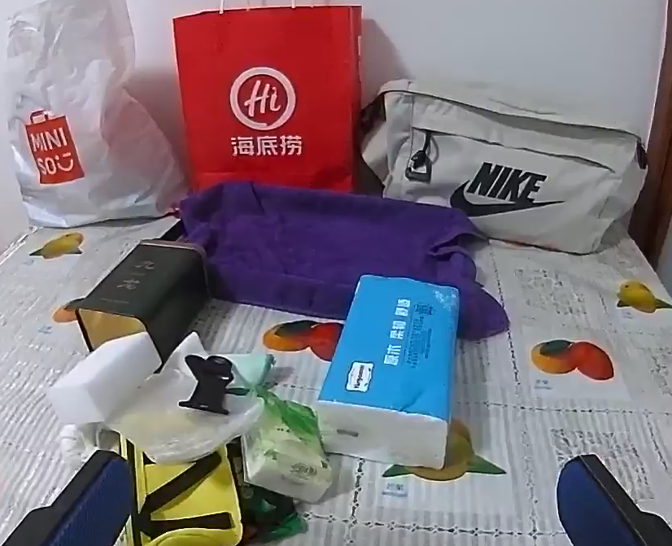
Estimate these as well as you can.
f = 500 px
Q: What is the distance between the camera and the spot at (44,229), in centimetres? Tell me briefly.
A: Seen from the camera, the spot at (44,229) lies at a depth of 65.8 cm.
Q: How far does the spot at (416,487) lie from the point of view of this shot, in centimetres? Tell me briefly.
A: The spot at (416,487) has a depth from the camera of 31.7 cm.
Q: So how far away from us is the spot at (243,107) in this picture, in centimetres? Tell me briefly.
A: From the lens, the spot at (243,107) is about 62.1 cm away.
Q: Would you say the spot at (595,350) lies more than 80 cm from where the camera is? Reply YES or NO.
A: NO
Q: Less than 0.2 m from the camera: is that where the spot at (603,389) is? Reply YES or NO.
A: NO
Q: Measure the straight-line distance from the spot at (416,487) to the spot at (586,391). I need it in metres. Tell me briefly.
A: The Euclidean distance from the spot at (416,487) to the spot at (586,391) measures 0.184 m.
